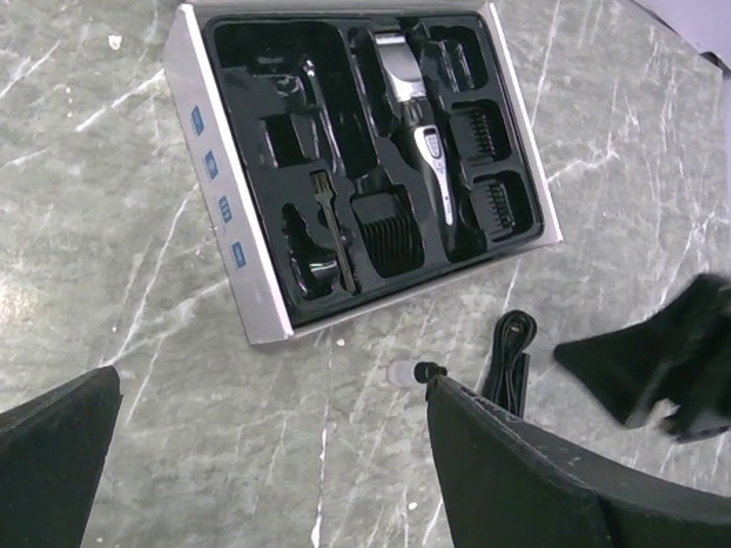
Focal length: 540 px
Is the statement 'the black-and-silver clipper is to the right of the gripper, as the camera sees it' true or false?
True

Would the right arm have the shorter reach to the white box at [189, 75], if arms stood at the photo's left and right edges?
No

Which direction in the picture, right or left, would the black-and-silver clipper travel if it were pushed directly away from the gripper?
Right

